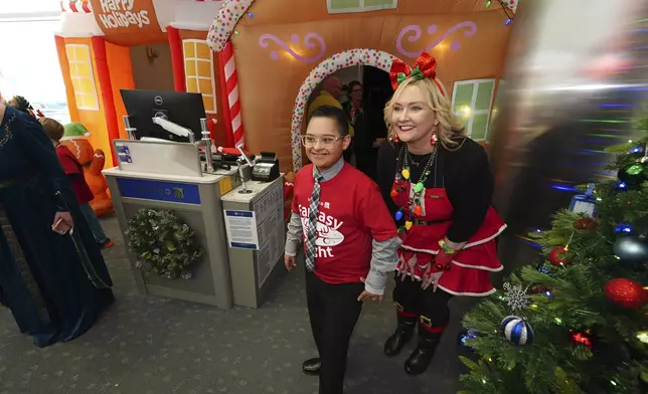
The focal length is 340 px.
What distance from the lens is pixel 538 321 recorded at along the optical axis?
3.49ft

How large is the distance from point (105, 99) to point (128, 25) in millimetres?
966

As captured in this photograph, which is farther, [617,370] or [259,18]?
[259,18]

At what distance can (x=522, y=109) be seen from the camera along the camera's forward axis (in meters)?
2.21

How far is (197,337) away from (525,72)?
282 centimetres

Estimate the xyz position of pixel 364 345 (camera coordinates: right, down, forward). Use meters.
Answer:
(0.27, 1.00, 2.30)

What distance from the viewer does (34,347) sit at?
7.54ft

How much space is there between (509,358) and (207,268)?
2.09m

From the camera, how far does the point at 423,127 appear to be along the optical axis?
1.47 metres

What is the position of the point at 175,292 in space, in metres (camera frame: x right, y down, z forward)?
(-1.19, 0.77, 2.73)

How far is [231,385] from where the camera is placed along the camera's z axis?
79.0 inches

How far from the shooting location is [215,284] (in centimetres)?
256

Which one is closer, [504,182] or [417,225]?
[417,225]

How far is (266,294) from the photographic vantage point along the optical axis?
2.76m

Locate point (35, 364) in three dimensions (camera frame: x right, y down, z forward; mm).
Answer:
(-1826, 1061, 2166)

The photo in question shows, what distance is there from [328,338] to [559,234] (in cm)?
103

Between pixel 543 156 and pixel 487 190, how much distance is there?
71 cm

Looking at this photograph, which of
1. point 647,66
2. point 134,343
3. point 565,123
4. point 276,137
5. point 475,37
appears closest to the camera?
point 647,66

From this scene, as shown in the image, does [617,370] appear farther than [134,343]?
No

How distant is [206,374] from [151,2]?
3.68 metres

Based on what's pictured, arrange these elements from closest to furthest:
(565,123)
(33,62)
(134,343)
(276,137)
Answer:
(565,123) < (134,343) < (276,137) < (33,62)

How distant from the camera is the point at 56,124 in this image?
9.77ft

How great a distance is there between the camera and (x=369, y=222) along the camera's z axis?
1.42 metres
